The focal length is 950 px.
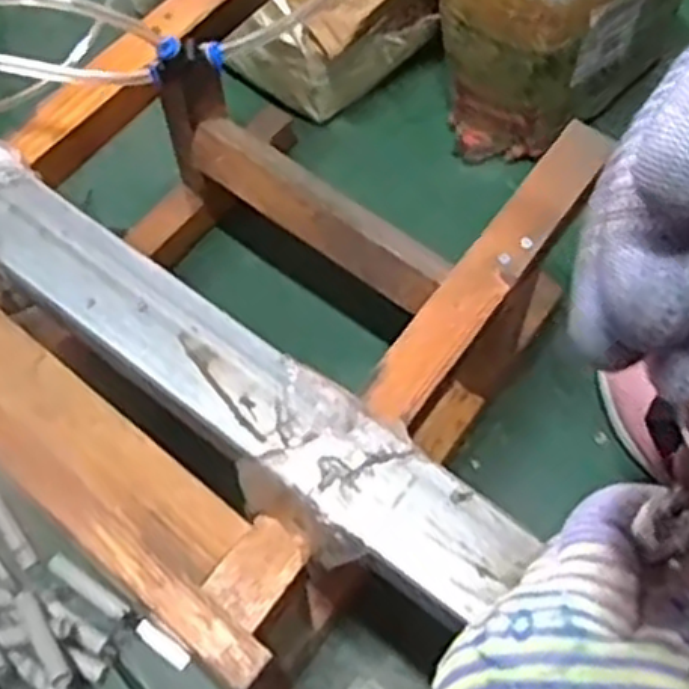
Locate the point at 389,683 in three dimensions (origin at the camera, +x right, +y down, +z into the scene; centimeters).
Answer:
(3.5, 24.7, 76.0)

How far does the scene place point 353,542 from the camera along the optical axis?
49.6cm

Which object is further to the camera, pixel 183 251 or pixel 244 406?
pixel 183 251

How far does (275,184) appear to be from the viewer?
77.6cm

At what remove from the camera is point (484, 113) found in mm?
900

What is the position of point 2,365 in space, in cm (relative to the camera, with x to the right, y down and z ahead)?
(-20.2, 1.0, 57.9)

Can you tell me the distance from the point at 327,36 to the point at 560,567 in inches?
25.70

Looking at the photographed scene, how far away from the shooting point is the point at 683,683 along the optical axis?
1.035ft

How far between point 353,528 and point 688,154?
0.38 metres

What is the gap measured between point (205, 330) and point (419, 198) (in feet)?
1.40

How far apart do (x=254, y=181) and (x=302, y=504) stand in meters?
0.36

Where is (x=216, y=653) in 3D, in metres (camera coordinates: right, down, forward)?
(-0.060, 0.144, 0.486)

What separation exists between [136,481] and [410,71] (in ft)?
1.97

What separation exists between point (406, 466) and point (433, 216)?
17.54 inches

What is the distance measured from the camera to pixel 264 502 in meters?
0.53

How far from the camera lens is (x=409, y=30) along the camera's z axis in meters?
0.91

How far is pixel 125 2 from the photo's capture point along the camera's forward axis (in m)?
1.03

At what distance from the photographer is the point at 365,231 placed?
751 millimetres

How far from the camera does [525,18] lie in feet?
2.52
